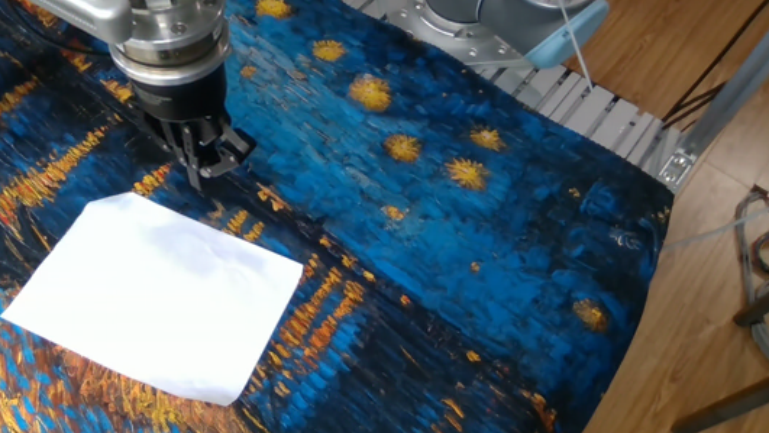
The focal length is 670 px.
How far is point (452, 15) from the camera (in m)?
0.985
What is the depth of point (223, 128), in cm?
55.3
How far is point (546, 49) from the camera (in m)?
0.870
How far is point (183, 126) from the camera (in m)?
0.551
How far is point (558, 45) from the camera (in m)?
0.859
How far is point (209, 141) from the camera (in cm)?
56.4
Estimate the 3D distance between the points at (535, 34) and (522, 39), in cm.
2.4
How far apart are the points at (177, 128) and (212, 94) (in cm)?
7.1
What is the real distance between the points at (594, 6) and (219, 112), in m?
0.551
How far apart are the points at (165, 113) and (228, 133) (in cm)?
5.7
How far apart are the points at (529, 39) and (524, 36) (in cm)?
0.7
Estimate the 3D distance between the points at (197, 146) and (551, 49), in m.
0.519
